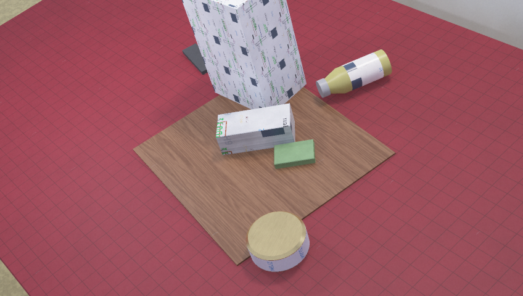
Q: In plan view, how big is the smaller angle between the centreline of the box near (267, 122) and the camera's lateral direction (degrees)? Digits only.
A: 1
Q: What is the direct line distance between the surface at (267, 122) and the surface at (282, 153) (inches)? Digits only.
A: 2.2
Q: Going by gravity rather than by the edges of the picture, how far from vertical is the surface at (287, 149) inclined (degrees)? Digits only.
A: 90
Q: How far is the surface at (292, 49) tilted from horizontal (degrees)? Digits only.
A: 90
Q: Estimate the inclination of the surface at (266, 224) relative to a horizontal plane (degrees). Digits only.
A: 0
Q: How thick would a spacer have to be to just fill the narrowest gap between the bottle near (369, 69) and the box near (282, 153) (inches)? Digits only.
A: 3.7
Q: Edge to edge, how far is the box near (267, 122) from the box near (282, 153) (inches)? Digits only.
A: 0.2
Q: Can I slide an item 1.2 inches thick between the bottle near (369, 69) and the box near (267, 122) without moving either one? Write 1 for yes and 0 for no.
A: 1
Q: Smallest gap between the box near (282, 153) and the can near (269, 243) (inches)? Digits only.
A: 4.5
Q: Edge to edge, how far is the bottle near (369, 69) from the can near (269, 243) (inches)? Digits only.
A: 10.1
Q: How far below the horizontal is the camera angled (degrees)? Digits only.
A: 43
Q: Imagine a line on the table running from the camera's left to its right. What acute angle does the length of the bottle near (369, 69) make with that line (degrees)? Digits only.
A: 20
